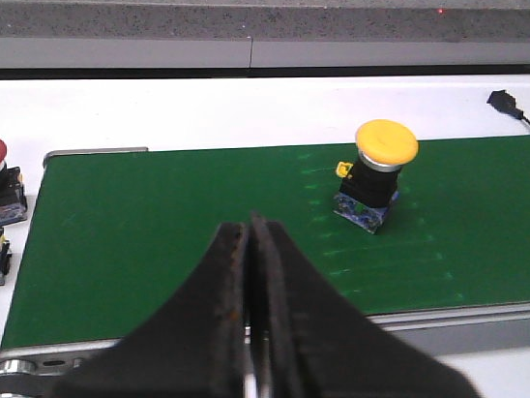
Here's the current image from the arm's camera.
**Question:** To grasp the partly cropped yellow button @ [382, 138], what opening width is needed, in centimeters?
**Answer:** approximately 4 centimeters

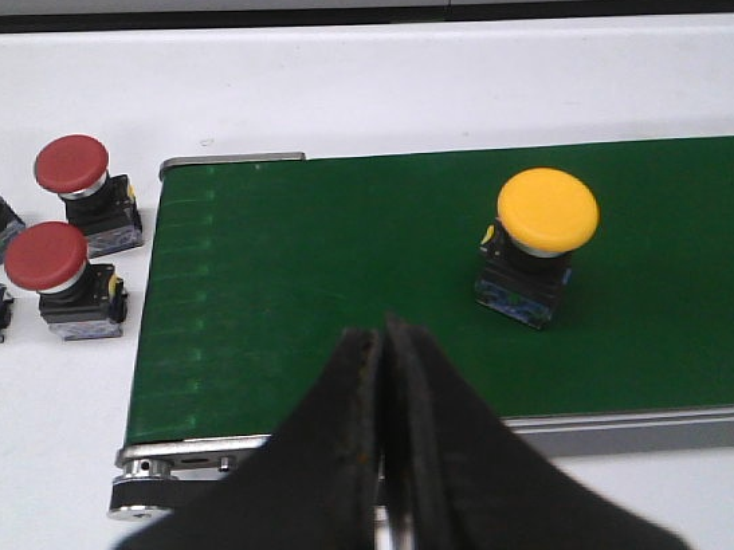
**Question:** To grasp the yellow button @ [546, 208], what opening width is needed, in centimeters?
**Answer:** approximately 4 centimeters

